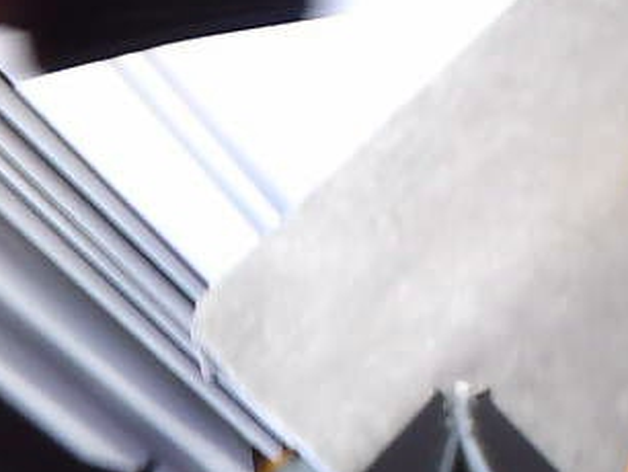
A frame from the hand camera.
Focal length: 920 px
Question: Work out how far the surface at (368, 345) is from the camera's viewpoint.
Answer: 78.6 cm

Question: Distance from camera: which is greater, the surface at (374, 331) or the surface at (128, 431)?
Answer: The surface at (128, 431)

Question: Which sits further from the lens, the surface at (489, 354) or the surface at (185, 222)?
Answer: The surface at (185, 222)

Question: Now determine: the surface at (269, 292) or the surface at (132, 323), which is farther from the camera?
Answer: The surface at (132, 323)

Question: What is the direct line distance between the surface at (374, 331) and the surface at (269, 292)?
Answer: 17.2 cm

